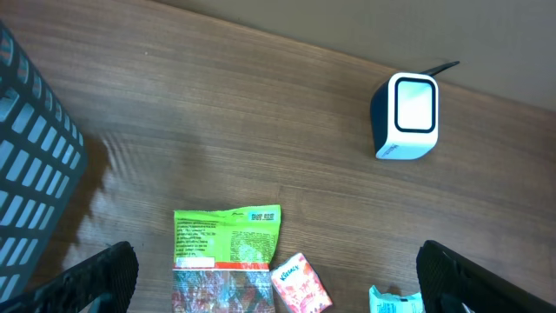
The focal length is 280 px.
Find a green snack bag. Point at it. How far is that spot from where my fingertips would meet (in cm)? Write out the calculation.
Where the fingertips would meet: pixel (275, 257), depth ≈ 9.5 cm
Green snack bag: pixel (227, 239), depth ≈ 36.3 cm
Ahead = object depth - fingertip depth = 36.3 - 9.5 = 26.8 cm
Right of the fingertips ≈ -6.5 cm
Down from the fingertips ≈ 7.2 cm
Straight-line distance = sqrt(ahead^2 + right^2 + down^2) = sqrt(26.8^2 + (-6.5)^2 + 7.2^2) = 28.5 cm
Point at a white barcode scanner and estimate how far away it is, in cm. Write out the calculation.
Location: (404, 103)
Edges: (373, 97), (438, 115)
Size in the image = sqrt((438 - 373)^2 + (115 - 97)^2) = 67 px
Physical size ≈ 10.4 cm
Distance from the camera = focal length * physical size / size in the image = 280 * 10.4 / 67 = 43.5 cm
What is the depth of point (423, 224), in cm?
45.3
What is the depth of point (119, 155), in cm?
40.0
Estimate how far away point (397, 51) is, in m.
0.518
